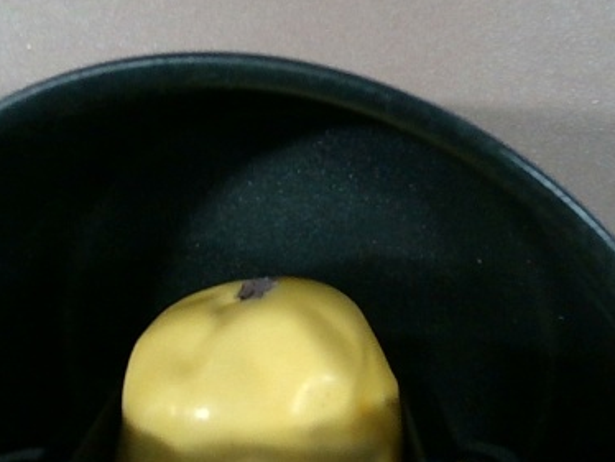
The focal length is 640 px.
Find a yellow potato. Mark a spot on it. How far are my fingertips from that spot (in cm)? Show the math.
Where the fingertips would meet: at (261, 402), depth ≈ 16.4 cm
Yellow potato: at (258, 406), depth ≈ 13.0 cm
Ahead = object depth - fingertip depth = 13.0 - 16.4 = -3.4 cm
Right of the fingertips ≈ 0.2 cm
Down from the fingertips ≈ -1.1 cm
Distance = √(ahead² + right² + down²) = √((-3.4)² + 0.2² + (-1.1)²) = 3.6 cm
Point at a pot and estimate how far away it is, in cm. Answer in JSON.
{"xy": [265, 79], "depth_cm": 10.0}
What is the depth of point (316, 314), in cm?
13.8
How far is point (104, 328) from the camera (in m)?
0.190
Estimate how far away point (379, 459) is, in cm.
13.3
